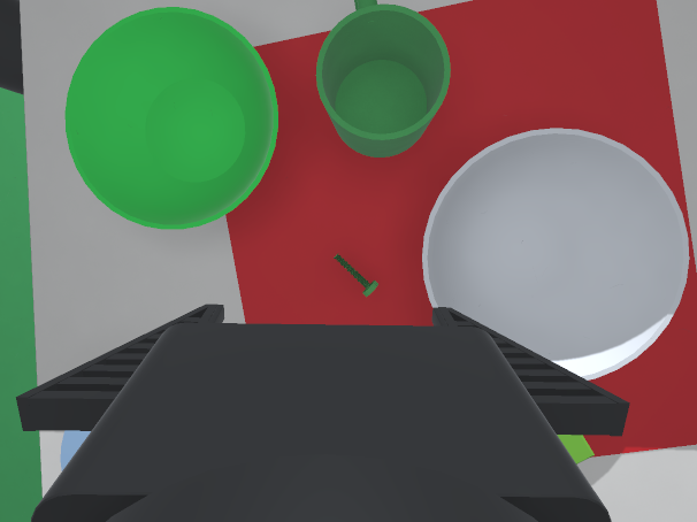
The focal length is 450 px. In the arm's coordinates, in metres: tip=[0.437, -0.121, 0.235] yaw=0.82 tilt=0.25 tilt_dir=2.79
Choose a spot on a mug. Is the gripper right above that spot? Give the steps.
Mug: pixel (381, 73)
Going straight down, the gripper lands at: (351, 262)
Error right in the image ≈ 0.018 m
Error up in the image ≈ 0.125 m
Image right, in the arm's axes = (cos(yaw), sin(yaw)) = (cos(0.82), sin(0.82)) = (0.682, 0.731)
Image up, in the arm's axes = (-sin(yaw), cos(yaw)) = (-0.731, 0.682)
Move = error right * image right + error up * image up = 0.018 * (0.682, 0.731) + 0.125 * (-0.731, 0.682) = (-0.079, 0.098) m
New position = tip + move = (0.437, -0.121) + (-0.079, 0.098) = (0.358, -0.023) m
Length of the move = sqrt((-0.079)^2 + 0.098^2) = 0.126 m
Lined up (within 0.02 m)? 0.126 >= 0.02, so no
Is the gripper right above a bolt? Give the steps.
Bolt: pixel (358, 276)
Going straight down, the gripper lands at: (351, 262)
Error right in the image ≈ 0.006 m
Error up in the image ≈ -0.008 m
Image right, in the arm's axes = (cos(yaw), sin(yaw)) = (cos(0.82), sin(0.82)) = (0.682, 0.731)
Image up, in the arm's axes = (-sin(yaw), cos(yaw)) = (-0.731, 0.682)
Move = error right * image right + error up * image up = 0.006 * (0.682, 0.731) + (-0.008) * (-0.731, 0.682) = (0.010, -0.001) m
New position = tip + move = (0.437, -0.121) + (0.010, -0.001) = (0.447, -0.122) m
Length of the move = sqrt(0.010^2 + (-0.001)^2) = 0.010 m
Lined up (within 0.02 m)? 0.010 < 0.02, so yes
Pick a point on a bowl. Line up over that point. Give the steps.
Bowl: pixel (560, 247)
Going straight down, the gripper lands at: (351, 262)
Error right in the image ≈ 0.135 m
Error up in the image ≈ 0.014 m
Image right, in the arm's axes = (cos(yaw), sin(yaw)) = (cos(0.82), sin(0.82)) = (0.682, 0.731)
Image up, in the arm's axes = (-sin(yaw), cos(yaw)) = (-0.731, 0.682)
Move = error right * image right + error up * image up = 0.135 * (0.682, 0.731) + 0.014 * (-0.731, 0.682) = (0.082, 0.108) m
New position = tip + move = (0.437, -0.121) + (0.082, 0.108) = (0.519, -0.013) m
Length of the move = sqrt(0.082^2 + 0.108^2) = 0.136 m
Lined up before moving (within 0.02 m)? 0.136 >= 0.02, so no
